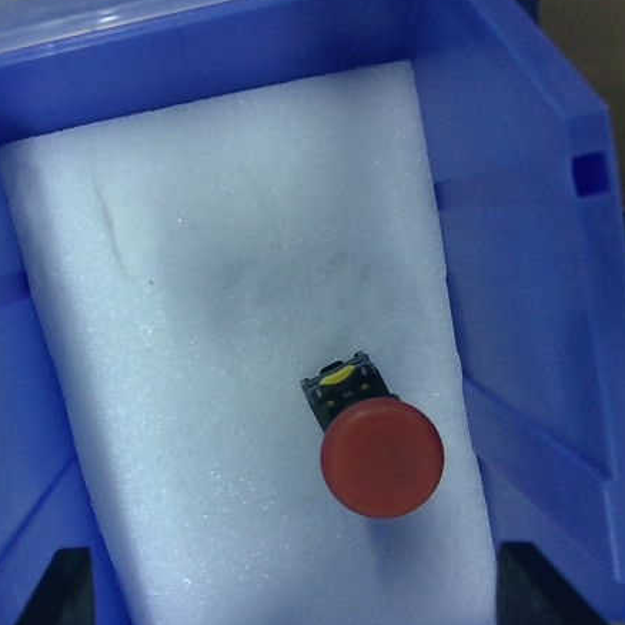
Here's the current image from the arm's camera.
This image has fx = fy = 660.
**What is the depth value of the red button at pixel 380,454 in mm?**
about 202 millimetres

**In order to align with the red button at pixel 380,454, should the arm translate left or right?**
right

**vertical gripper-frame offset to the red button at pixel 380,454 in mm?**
up 13 millimetres

